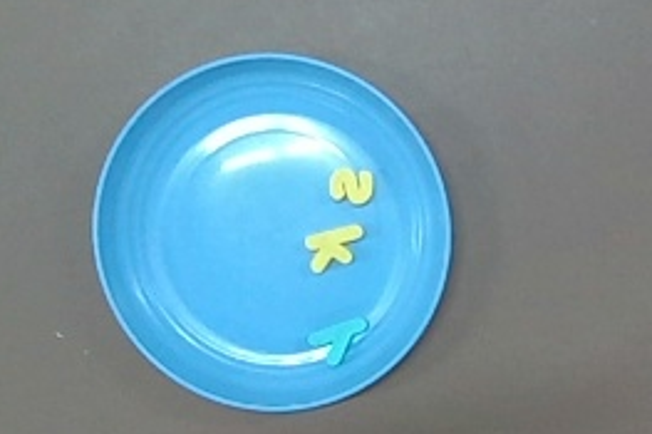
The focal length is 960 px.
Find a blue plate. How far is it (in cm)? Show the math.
Location: (273, 219)
Edges: (272, 55), (272, 410)
Span in the image = 410 - 55 = 355 px
Physical span ≈ 19.8 cm
Depth = focal length * physical span / span in the image = 960 * 19.8 / 355 = 53.5 cm
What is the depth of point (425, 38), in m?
0.542
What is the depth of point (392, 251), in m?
0.548
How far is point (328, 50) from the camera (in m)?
0.542
